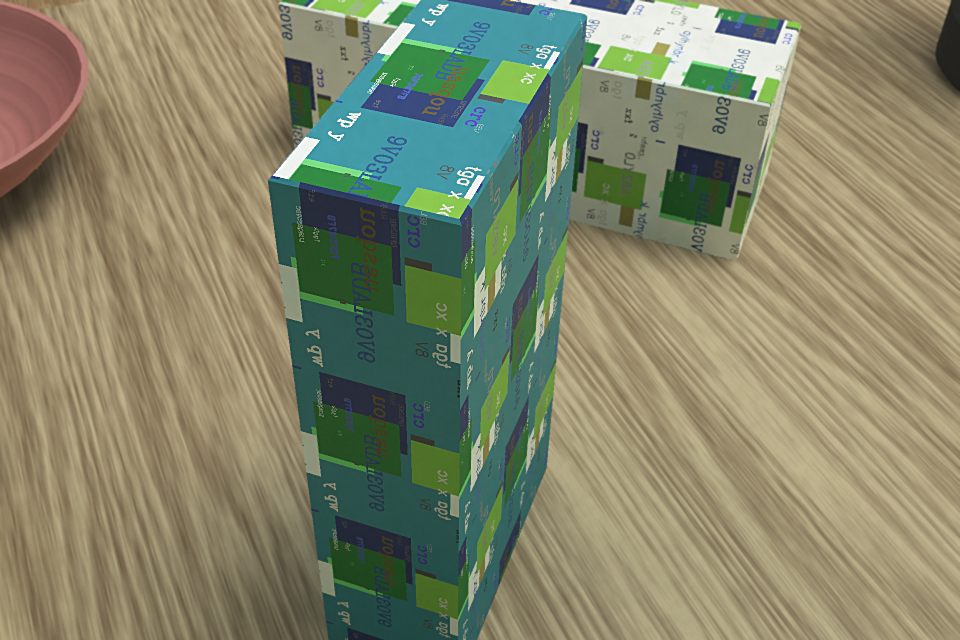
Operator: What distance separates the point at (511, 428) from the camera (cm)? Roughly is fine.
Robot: 30 centimeters
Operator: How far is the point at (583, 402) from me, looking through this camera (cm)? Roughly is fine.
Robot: 40 centimeters
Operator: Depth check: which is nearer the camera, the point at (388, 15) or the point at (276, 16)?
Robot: The point at (388, 15)
